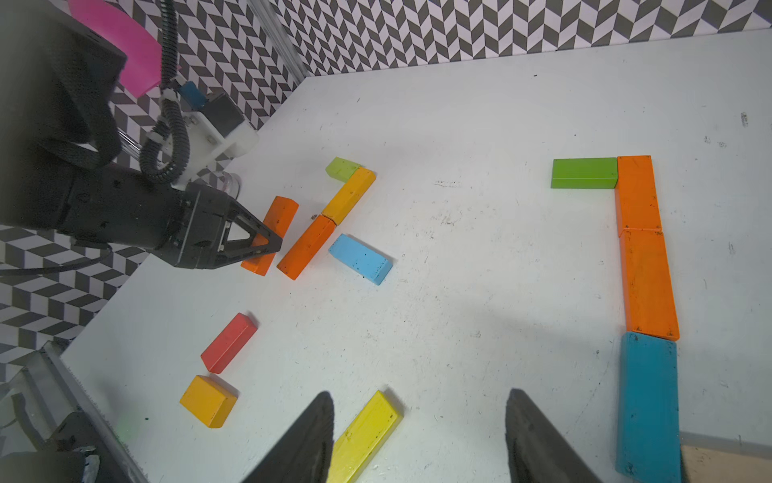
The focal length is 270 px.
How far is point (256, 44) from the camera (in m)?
0.660
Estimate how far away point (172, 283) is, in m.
0.430
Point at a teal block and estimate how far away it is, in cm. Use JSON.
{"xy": [647, 401], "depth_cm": 17.8}
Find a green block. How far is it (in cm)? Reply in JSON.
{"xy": [583, 173], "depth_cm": 28.1}
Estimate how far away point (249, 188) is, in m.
0.504
